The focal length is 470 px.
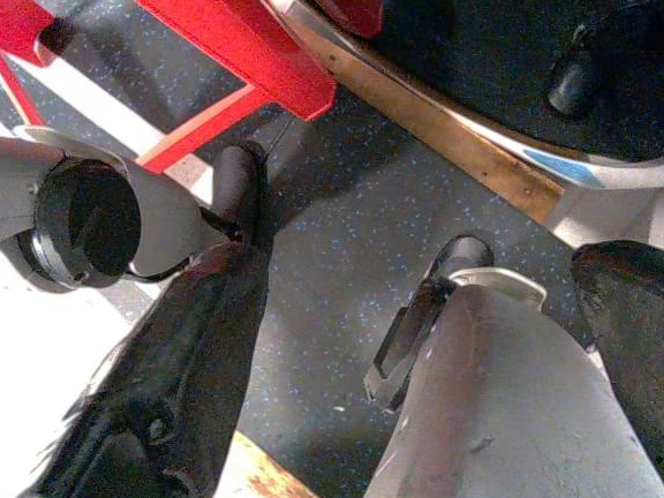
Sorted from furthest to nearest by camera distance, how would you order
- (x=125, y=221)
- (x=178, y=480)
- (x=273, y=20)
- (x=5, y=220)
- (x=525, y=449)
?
(x=273, y=20) → (x=125, y=221) → (x=5, y=220) → (x=525, y=449) → (x=178, y=480)

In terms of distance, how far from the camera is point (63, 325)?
0.719 meters

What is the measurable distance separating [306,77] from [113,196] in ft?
0.978

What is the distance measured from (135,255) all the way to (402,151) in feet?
1.243

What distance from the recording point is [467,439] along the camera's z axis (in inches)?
4.60

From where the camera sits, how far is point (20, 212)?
237 mm

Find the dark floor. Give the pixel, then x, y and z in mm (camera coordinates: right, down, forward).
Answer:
[342, 242], at (15, -8, 609)

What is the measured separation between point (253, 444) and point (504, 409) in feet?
1.943

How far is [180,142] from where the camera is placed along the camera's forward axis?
0.504 metres

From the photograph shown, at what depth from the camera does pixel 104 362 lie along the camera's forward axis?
68 millimetres

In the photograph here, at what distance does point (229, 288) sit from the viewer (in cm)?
7.5

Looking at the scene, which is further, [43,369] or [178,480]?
[43,369]

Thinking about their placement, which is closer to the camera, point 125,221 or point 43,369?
point 125,221

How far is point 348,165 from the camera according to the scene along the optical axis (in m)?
0.603

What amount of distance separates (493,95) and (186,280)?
49.8 centimetres

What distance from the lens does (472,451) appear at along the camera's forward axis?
0.369 feet

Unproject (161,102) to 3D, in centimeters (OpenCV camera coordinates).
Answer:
(-22.8, -19.7, 63.0)

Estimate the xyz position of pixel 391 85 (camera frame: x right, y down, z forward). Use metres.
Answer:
(0.079, -0.215, 0.613)
